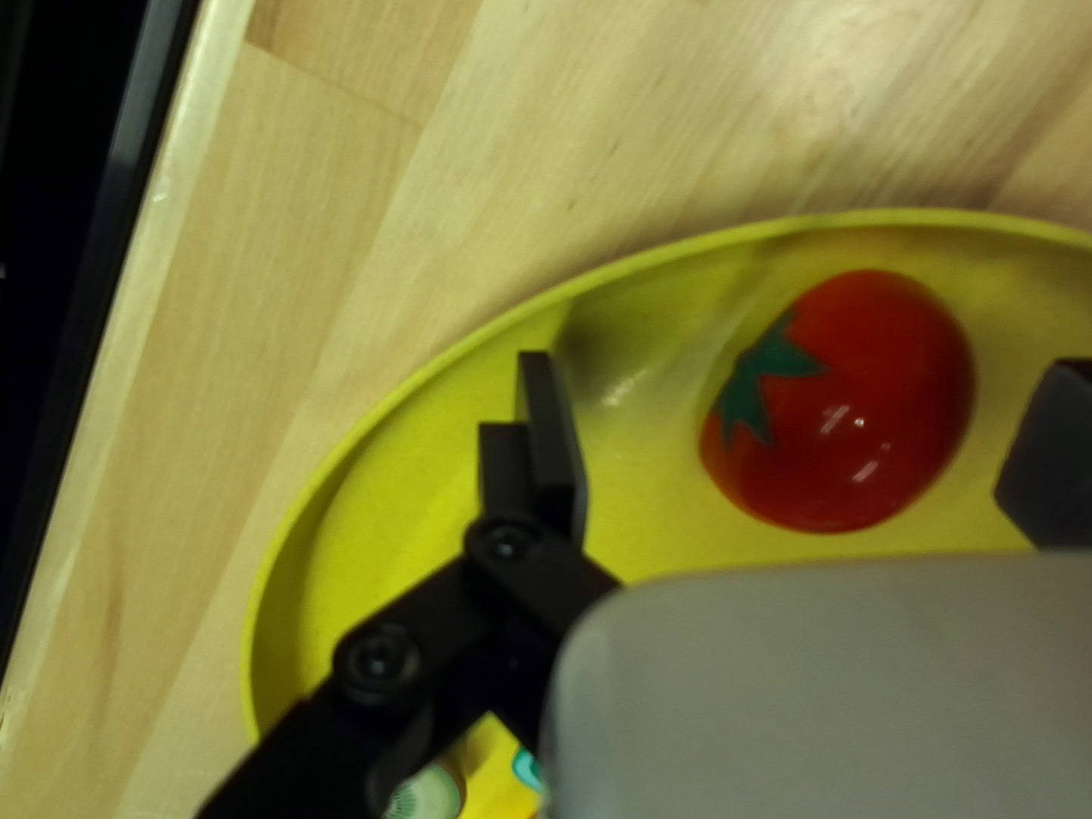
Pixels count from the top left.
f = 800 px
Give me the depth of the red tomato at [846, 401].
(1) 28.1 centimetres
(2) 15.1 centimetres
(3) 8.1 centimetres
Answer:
2
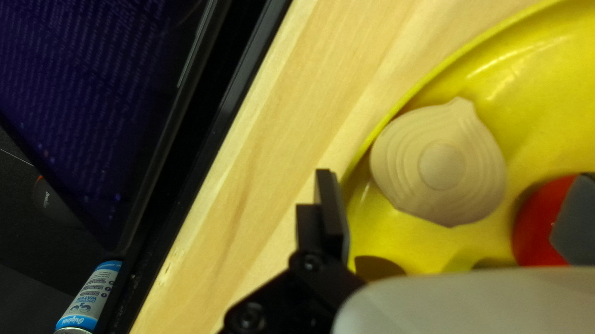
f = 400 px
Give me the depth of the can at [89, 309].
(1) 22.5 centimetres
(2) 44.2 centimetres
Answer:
2
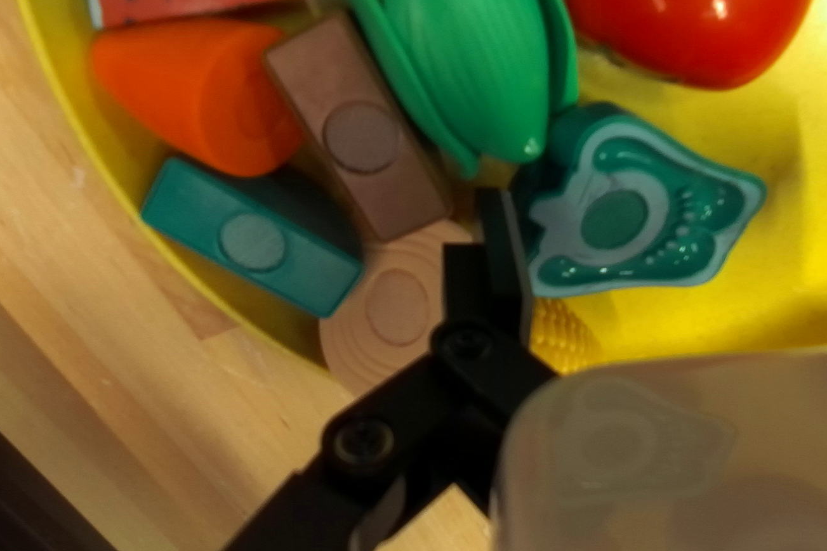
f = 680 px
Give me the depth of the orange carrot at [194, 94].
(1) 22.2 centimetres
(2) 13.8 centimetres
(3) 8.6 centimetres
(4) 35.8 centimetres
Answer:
2
